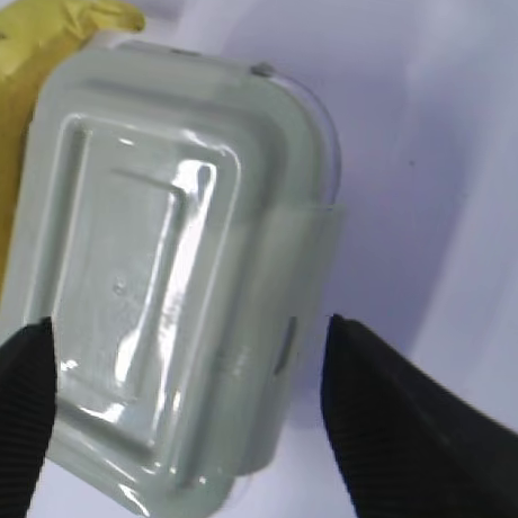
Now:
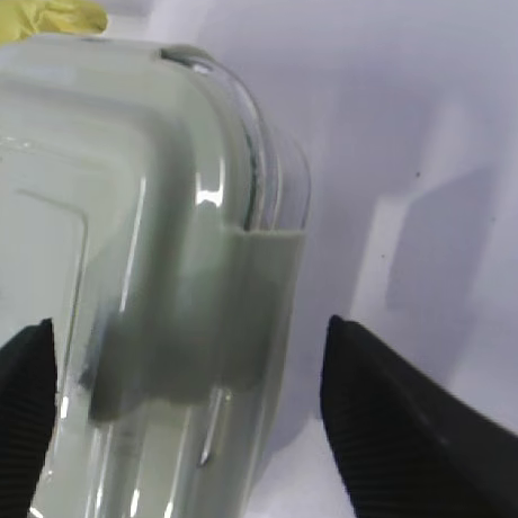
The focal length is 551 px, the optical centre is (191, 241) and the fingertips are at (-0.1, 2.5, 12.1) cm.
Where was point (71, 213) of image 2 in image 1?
[167, 191]
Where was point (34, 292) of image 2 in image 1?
[124, 253]
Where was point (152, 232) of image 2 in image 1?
[248, 209]
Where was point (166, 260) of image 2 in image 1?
[257, 230]
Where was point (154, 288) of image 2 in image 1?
[246, 253]
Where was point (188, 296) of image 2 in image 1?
[272, 259]
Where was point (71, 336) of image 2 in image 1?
[163, 287]
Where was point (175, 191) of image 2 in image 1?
[270, 177]
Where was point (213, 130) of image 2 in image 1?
[302, 130]
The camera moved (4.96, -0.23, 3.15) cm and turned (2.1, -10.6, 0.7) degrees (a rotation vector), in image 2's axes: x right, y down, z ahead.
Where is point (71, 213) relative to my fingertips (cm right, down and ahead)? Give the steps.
In image 1: (167, 191)
Lens distortion: small
With the camera's turn undone = (167, 191) rotated by (-2.1, 10.6, -0.7) degrees = (269, 211)
Disparity in x = 269 - 71 = 198 px
Pixels from centre = 269 - 191 = 78 px
Depth = (focal length * move right - pixels from centre * move ahead) / disparity = (551 * 4.96 - 78 * 3.15) / 198 = (2732.96 - 245.7) / 198 = 2487.26 / 198 = 12.6 cm
Right of the camera = (x - centre x) * depth / focal length = (71 - 191) * 12.6 / 551 = -2.7 cm
Down from the camera = (y - centre y) * depth / focal length = (213 - 241) * 12.6 / 551 = -0.6 cm
Offset = (right, down, depth) - fingertips = (-2.7, -0.6, 12.6) - (-0.1, 2.5, 12.1) = (-2.6, -3.1, 0.5) cm
Would the fingertips close on that exact spot? no
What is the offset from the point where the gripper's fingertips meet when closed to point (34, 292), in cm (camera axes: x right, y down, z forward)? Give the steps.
In image 1: (124, 253)
Lens distortion: small
With the camera's turn undone = (124, 253) rotated by (-2.1, 10.6, -0.7) degrees = (227, 273)
Disparity in x = 227 - 34 = 193 px
Pixels from centre = 227 - 191 = 36 px
Depth = (focal length * move right - pixels from centre * move ahead) / disparity = (551 * 4.96 - 36 * 3.15) / 193 = (2732.96 - 113.4) / 193 = 2619.56 / 193 = 13.6 cm
Right of the camera = (x - centre x) * depth / focal length = (34 - 191) * 13.6 / 551 = -3.9 cm
Down from the camera = (y - centre y) * depth / focal length = (292 - 241) * 13.6 / 551 = 1.3 cm
Offset = (right, down, depth) - fingertips = (-3.9, 1.3, 13.6) - (-0.1, 2.5, 12.1) = (-3.8, -1.2, 1.5) cm
Would the fingertips close on that exact spot? no
